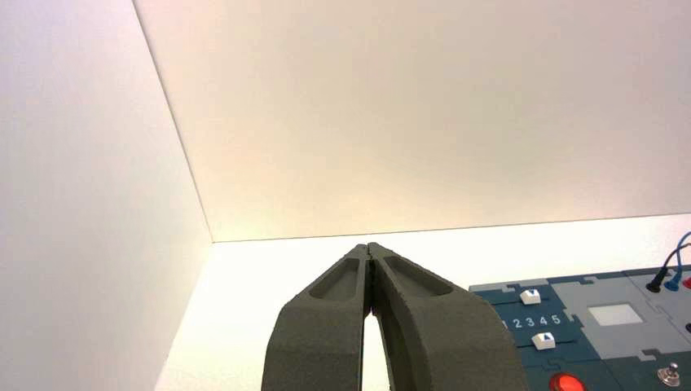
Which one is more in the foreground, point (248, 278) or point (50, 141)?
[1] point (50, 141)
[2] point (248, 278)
[1]
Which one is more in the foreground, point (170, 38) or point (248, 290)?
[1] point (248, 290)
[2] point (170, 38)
[2]
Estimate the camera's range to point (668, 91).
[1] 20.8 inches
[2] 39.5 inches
[1]
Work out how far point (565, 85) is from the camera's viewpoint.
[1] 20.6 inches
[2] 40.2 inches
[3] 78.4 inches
[1]
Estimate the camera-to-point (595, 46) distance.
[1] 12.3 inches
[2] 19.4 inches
[2]
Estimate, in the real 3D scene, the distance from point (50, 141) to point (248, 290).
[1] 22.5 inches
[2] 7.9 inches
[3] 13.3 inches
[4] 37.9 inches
[3]
